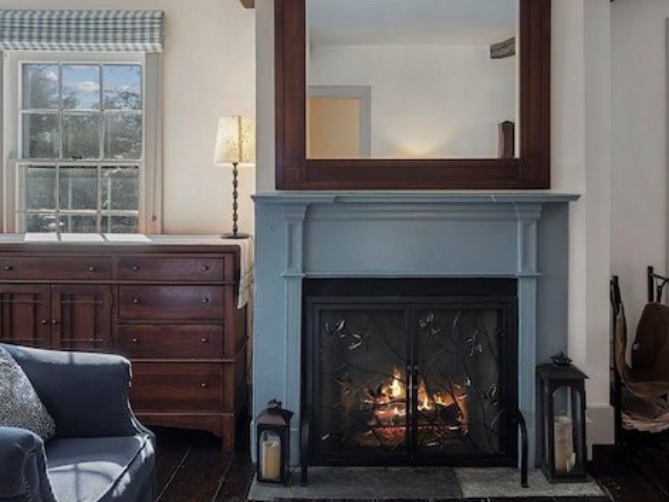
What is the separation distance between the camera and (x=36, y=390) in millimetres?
2348

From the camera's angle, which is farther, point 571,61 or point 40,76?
point 40,76

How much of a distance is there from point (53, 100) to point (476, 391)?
2.83 meters

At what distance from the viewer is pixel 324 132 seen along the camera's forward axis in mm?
3355

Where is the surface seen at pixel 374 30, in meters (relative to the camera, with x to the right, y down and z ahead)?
(0.19, -1.03, 3.32)

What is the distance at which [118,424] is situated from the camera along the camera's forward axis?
7.80 ft

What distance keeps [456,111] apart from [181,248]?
147cm

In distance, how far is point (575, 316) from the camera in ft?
11.2

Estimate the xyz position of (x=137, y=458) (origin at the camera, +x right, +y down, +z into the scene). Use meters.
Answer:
(-0.61, 0.64, 2.24)

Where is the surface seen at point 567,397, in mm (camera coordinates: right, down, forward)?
(1083, 680, 3335)

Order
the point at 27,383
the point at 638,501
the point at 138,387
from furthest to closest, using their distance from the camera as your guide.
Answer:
the point at 138,387, the point at 638,501, the point at 27,383

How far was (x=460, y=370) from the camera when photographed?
11.1 feet

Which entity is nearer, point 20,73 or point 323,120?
point 323,120

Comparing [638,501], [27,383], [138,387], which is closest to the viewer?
[27,383]

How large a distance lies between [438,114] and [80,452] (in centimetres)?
210

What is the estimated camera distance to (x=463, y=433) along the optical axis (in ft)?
11.1

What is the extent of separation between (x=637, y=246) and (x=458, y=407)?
152 cm

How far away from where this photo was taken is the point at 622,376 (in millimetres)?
3587

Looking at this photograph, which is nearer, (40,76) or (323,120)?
(323,120)

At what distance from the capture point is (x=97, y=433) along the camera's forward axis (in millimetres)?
2364

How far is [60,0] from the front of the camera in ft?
13.1

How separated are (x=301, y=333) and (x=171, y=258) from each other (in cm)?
75

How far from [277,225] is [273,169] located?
0.87 ft
